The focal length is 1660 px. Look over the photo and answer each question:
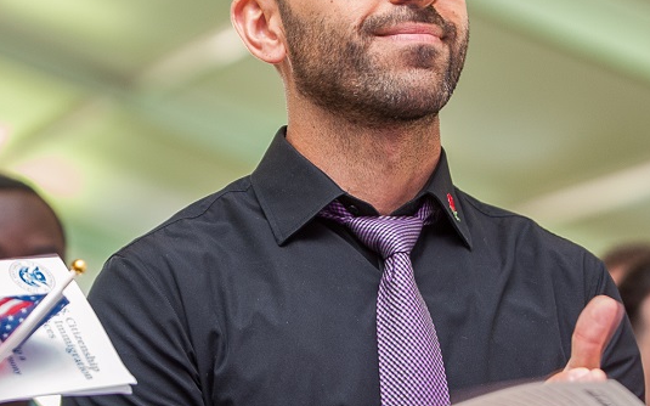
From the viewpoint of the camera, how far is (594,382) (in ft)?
5.79

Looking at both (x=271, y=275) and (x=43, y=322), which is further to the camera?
(x=271, y=275)

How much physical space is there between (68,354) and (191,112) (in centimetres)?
699

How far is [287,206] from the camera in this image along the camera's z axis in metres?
2.44

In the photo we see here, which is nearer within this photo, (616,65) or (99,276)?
(99,276)

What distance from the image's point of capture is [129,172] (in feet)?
33.5

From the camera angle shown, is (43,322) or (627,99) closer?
(43,322)

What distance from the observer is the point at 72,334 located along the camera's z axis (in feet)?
6.49

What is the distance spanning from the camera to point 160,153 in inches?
382

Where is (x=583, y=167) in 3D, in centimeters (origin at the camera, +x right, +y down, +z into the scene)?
(131, -18, 839)

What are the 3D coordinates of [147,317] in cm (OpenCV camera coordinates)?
(-24, 16, 225)

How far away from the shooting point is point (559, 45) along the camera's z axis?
7.11 metres

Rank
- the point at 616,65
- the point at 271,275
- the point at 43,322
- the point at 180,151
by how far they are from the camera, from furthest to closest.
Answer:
1. the point at 180,151
2. the point at 616,65
3. the point at 271,275
4. the point at 43,322

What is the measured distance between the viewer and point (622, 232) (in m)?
9.05

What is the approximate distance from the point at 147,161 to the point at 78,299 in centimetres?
793

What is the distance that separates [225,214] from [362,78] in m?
0.29

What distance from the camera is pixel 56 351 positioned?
6.47 ft

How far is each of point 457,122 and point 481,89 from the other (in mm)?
445

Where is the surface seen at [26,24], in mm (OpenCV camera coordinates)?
(-1525, -908, 8464)

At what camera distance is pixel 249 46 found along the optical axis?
2.72m

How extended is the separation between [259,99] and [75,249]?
422 cm

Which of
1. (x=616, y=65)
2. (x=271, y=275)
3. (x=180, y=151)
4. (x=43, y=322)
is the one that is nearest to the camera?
(x=43, y=322)

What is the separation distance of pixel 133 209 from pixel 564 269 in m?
8.57
